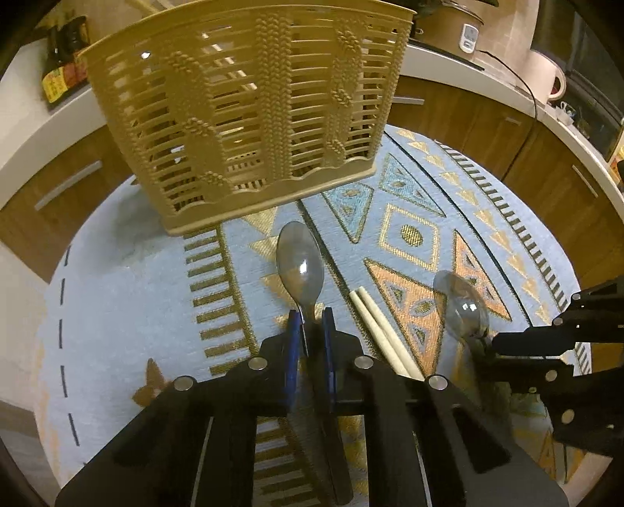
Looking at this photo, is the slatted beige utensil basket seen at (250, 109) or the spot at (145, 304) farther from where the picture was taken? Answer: spot at (145, 304)
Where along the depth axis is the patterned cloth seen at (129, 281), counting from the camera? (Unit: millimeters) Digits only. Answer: 139
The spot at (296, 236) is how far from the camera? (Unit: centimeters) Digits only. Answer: 15
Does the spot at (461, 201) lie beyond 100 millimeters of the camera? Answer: yes
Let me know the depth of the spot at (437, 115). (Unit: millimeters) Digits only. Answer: 357
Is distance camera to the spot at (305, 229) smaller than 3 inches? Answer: no
